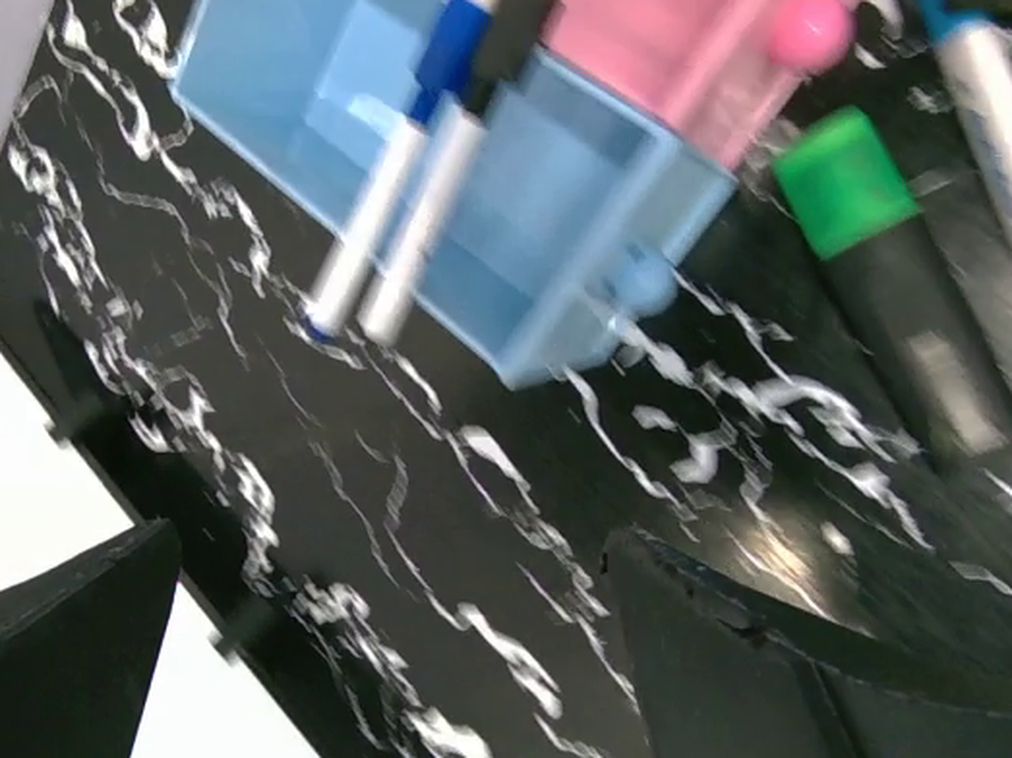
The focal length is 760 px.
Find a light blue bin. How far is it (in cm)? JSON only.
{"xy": [585, 200], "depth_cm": 26.1}
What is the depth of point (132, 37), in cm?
36.9
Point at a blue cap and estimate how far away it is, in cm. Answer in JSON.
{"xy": [943, 22], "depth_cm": 20.2}
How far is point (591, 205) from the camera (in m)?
0.26
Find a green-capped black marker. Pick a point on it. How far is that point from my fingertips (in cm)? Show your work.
Where the fingertips would meet: pixel (391, 542), depth ~ 14.9 cm
Green-capped black marker: pixel (891, 281), depth ~ 20.9 cm
Ahead = object depth - fingertip depth = 20.9 - 14.9 = 6.0 cm
Right of the fingertips ~ 13.9 cm
Down from the fingertips ~ -6.5 cm
Distance = sqrt(ahead**2 + right**2 + down**2) = sqrt(6.0**2 + 13.9**2 + (-6.5)**2) = 16.5 cm
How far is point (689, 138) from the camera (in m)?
0.19
